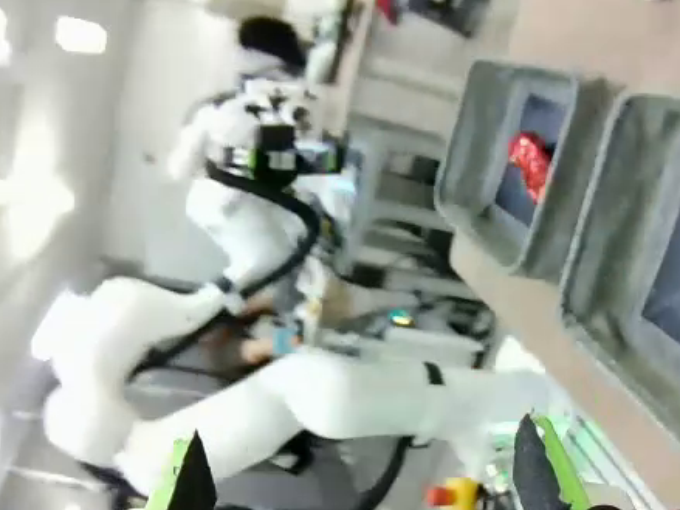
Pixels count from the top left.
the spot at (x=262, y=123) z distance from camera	30 inches
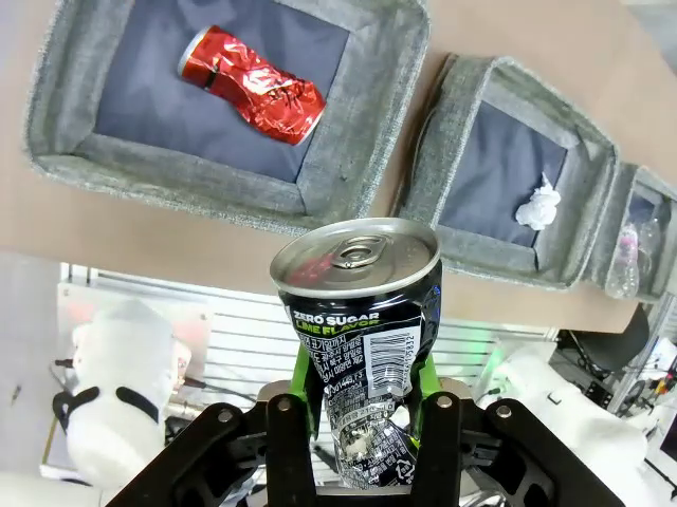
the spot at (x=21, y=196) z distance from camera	12 inches
